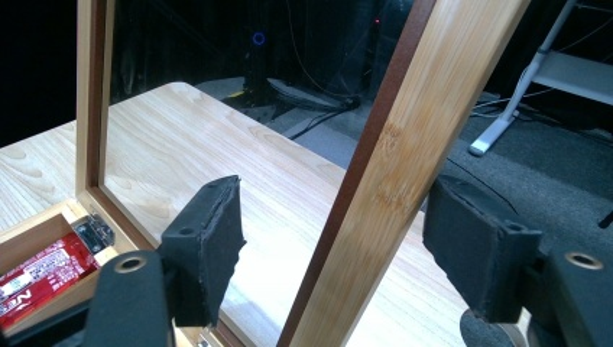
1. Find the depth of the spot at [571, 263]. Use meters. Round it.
roughly 0.06 meters
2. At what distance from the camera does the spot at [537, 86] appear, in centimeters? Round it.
roughly 165 centimeters
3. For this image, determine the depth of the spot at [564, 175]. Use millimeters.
roughly 1369 millimeters
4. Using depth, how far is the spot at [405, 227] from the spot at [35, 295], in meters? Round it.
roughly 0.24 meters
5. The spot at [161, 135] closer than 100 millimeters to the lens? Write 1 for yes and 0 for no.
0
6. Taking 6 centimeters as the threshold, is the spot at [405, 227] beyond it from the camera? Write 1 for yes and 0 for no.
1
